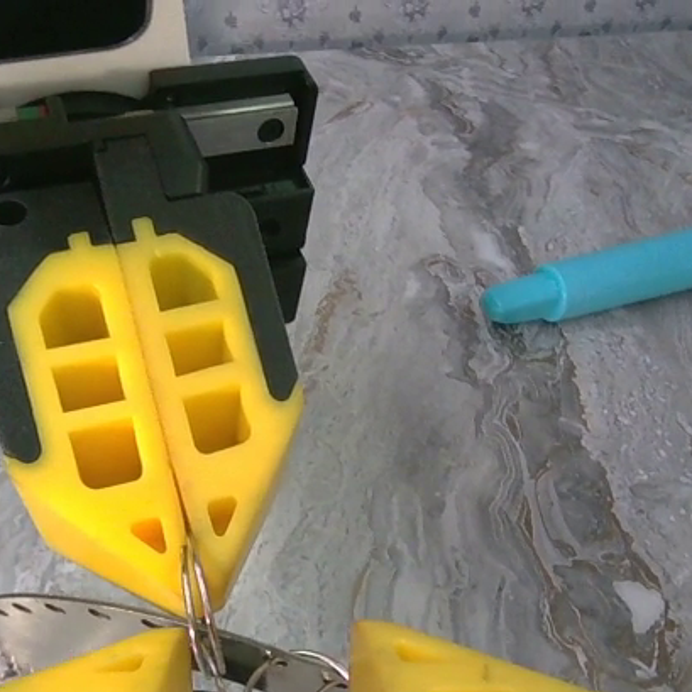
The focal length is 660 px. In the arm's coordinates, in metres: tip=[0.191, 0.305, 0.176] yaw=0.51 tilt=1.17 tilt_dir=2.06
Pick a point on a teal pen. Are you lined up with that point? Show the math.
Teal pen: at (660, 273)
Going straight down, the gripper lands: below the picture
Gap right in the picture ≈ 0.219 m
Gap up in the picture ≈ 0.250 m
Picture right, in the arm's axes = (cos(yaw), sin(yaw)) = (cos(0.51), sin(0.51)) = (0.873, 0.488)
Picture up, in the arm's axes = (-sin(yaw), cos(yaw)) = (-0.488, 0.873)
Move = gap right * picture right + gap up * picture up = 0.219 * (0.873, 0.488) + 0.250 * (-0.488, 0.873) = (0.069, 0.325) m
New position = tip + move = (0.191, 0.305) + (0.069, 0.325) = (0.260, 0.630) m
Length of the move = sqrt(0.069^2 + 0.325^2) = 0.332 m
Lined up (within 0.02 m)? 0.332 >= 0.02, so no
